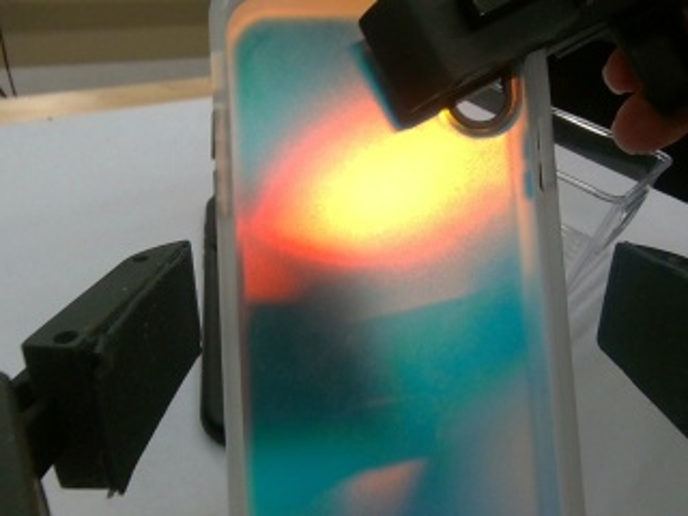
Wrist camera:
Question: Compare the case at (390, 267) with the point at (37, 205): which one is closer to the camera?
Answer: case at (390, 267)

